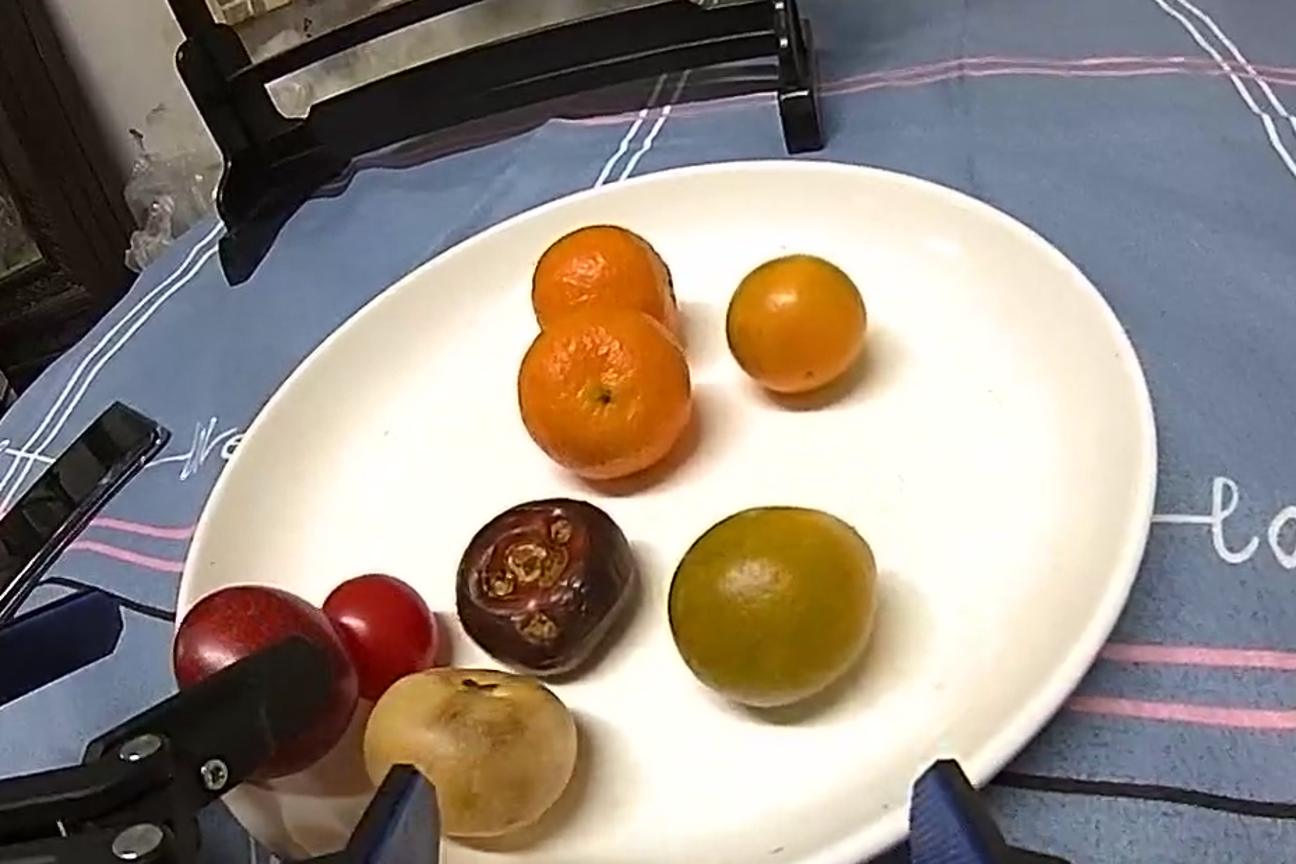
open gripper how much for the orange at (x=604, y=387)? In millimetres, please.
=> I'd put it at 44 millimeters.
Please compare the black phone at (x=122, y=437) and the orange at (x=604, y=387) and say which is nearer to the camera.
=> the orange
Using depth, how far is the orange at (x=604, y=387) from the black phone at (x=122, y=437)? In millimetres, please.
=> 279 millimeters or so.
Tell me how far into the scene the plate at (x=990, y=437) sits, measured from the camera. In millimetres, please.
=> I'd estimate 203 millimeters.
